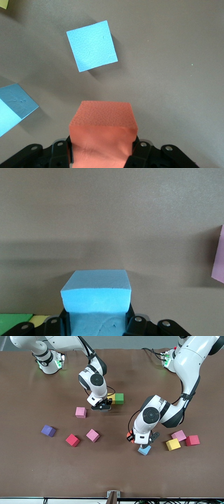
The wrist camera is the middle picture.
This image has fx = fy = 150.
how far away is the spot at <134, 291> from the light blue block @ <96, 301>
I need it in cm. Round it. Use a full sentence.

Measured in 3D, the distance from the light blue block @ <96, 301> to the spot at <134, 291> is 8 centimetres.

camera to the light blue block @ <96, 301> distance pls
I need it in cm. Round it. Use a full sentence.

In this image, the depth of the light blue block @ <96, 301> is roughly 12 centimetres.

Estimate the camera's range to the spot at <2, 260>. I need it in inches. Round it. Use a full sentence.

The spot at <2, 260> sits 7 inches from the camera.

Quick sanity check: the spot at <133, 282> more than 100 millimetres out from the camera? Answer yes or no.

Yes

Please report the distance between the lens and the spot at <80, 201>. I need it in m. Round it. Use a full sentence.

The z-distance from the camera to the spot at <80, 201> is 0.17 metres.

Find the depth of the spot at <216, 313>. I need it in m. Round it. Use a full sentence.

In camera coordinates, the spot at <216, 313> has a depth of 0.19 metres.

